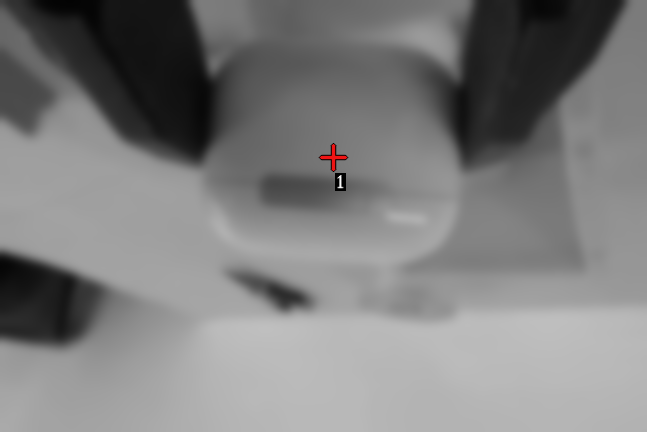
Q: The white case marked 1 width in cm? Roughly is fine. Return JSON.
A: {"estimate_cm": 5}
